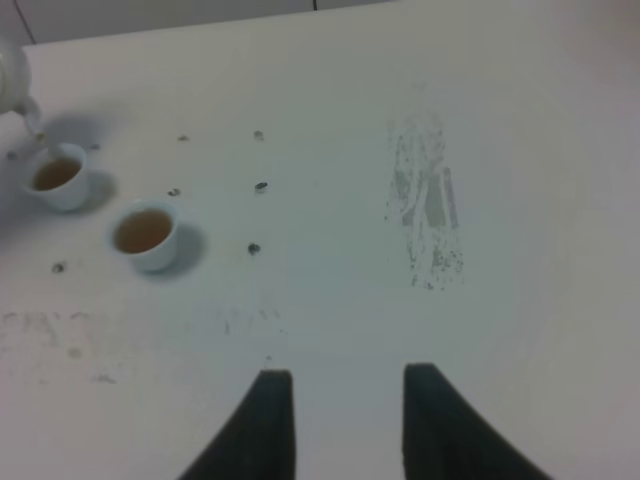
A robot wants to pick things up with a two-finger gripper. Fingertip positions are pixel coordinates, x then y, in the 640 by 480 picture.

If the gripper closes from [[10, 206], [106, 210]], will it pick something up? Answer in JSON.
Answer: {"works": true}

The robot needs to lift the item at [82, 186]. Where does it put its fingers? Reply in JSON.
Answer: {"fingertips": [[22, 212], [108, 167]]}

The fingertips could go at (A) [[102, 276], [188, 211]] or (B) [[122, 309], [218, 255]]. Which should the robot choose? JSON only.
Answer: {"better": "A", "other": "slips"}

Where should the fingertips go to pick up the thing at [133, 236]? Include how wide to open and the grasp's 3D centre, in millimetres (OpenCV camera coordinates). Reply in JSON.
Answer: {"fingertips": [[105, 270], [192, 219]], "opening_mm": 75, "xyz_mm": [-130, 0, 465]}

